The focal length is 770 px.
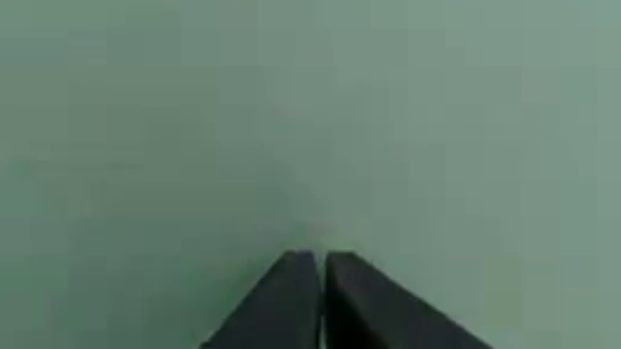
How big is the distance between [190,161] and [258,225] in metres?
0.013

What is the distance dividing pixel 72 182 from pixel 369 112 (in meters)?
0.045

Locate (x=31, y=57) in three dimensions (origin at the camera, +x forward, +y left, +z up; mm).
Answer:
(98, 37, 16)

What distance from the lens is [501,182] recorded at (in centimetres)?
12.5

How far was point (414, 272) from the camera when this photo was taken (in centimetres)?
11.8

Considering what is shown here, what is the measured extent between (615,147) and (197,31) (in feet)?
0.240

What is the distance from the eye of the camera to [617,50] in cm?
13.4

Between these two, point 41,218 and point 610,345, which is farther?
point 610,345

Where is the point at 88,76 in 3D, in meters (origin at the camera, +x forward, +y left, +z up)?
(0.101, 0.030, 0.013)

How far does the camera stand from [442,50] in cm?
12.2

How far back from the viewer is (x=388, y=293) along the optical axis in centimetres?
9.0

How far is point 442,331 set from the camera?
8.0cm

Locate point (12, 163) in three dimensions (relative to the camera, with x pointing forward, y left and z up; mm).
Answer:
(97, 39, 1)

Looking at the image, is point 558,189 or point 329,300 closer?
point 329,300

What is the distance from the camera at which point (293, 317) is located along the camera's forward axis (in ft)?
0.268

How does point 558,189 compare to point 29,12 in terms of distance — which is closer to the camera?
point 29,12

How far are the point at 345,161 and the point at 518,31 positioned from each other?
0.037 metres

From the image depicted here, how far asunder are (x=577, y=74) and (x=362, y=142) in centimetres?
4.1

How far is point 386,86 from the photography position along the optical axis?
0.386 feet

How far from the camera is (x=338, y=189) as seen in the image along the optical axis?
0.114 metres
